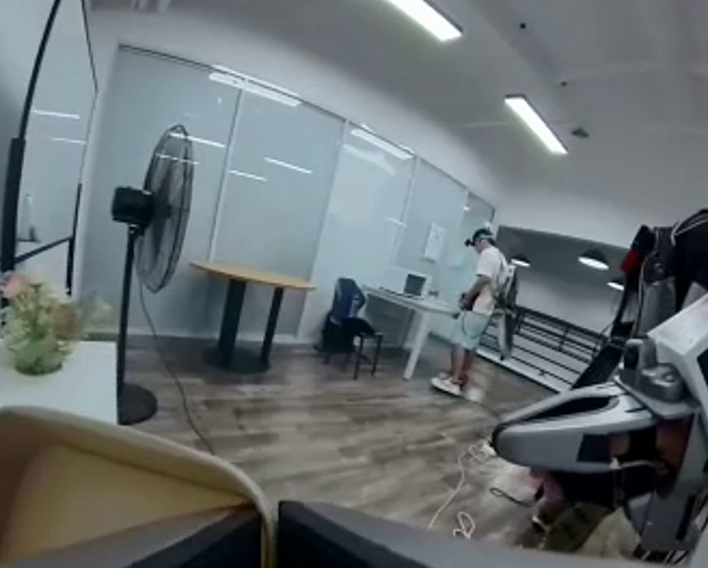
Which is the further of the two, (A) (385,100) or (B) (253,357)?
(A) (385,100)

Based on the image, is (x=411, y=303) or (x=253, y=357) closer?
(x=253, y=357)

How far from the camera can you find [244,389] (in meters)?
2.006

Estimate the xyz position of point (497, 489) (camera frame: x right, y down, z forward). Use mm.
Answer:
(903, 1143, 1677)

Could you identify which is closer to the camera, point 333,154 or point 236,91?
point 236,91

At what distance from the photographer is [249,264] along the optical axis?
2.987 m

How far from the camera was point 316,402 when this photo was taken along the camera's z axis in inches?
84.05

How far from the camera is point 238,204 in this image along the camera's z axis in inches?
110.70

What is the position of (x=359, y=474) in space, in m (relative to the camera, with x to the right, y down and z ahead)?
(0.063, 0.939, 1.472)

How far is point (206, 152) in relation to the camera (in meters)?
2.548

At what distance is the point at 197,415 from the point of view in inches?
59.56

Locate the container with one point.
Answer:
(74, 491)

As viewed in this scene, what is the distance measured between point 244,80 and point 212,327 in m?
2.287

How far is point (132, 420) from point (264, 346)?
55.04 inches

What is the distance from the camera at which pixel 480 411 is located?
9.595ft

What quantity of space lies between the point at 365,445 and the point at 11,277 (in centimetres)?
184.7

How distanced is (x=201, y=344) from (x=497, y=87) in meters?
4.491

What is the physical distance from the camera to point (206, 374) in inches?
80.51
